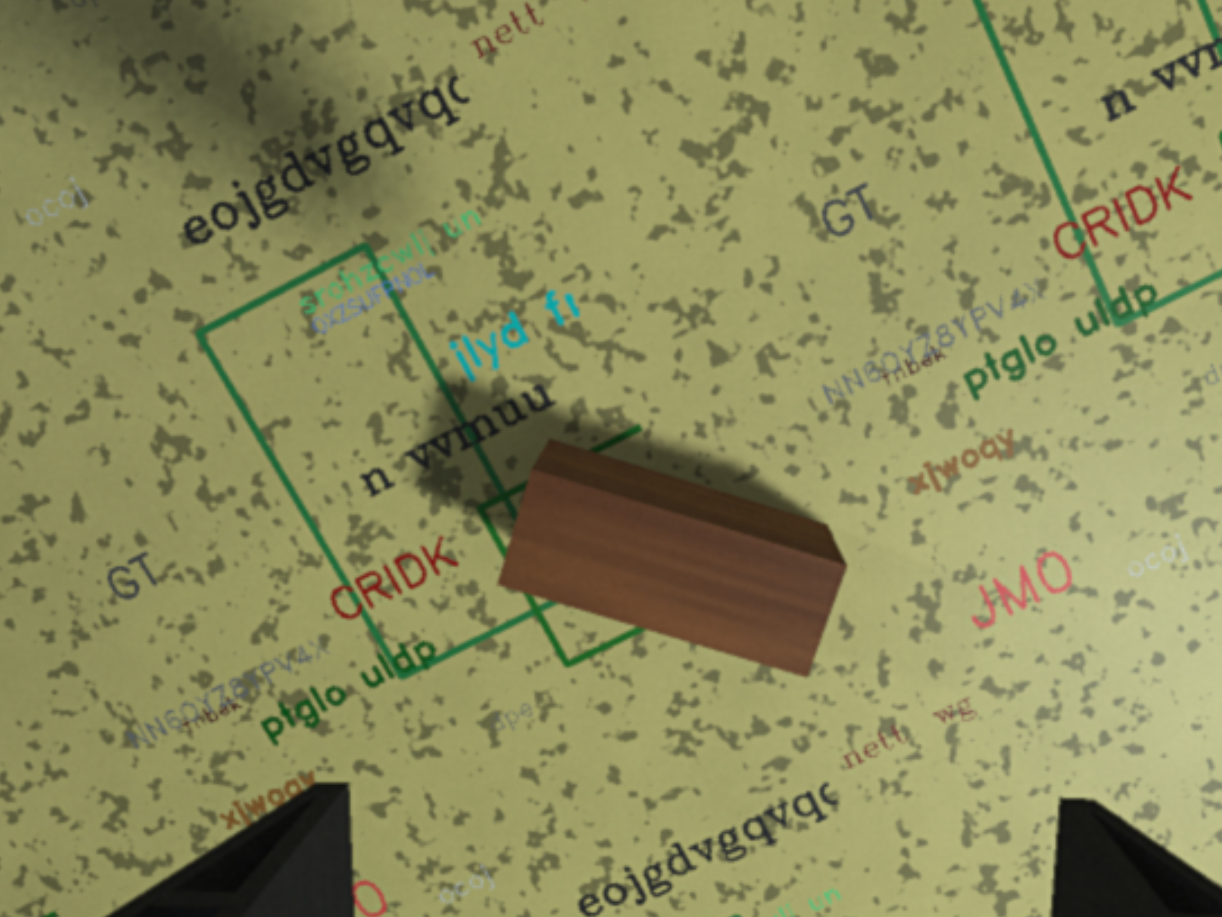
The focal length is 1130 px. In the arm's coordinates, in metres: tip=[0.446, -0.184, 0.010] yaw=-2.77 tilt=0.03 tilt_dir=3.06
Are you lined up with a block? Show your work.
Block: at (675, 558)
Where the gripper would land: (691, 564)
Gap right in the picture: about -0.004 m
Gap up in the picture: about 0.001 m
Picture right, in the arm's axes = (cos(yaw), sin(yaw)) = (cos(-2.77), sin(-2.77)) = (-0.932, -0.363)
Picture up, in the arm's axes = (-sin(yaw), cos(yaw)) = (0.363, -0.932)
Move = gap right * picture right + gap up * picture up = -0.004 * (-0.932, -0.363) + 0.001 * (0.363, -0.932) = (0.004, 0.001) m
Goal = tip + move = (0.446, -0.184) + (0.004, 0.001) = (0.450, -0.183) m
Length of the move = sqrt(0.004^2 + 0.001^2) = 0.004 m
Lined up (within 0.02 m)? 0.004 < 0.02, so yes
